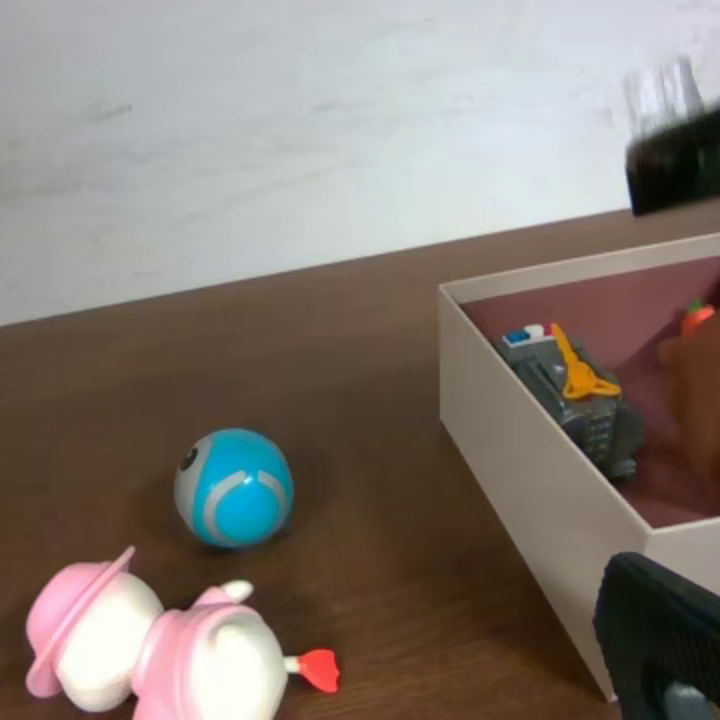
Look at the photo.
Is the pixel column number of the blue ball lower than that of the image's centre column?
yes
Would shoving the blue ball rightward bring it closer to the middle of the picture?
yes
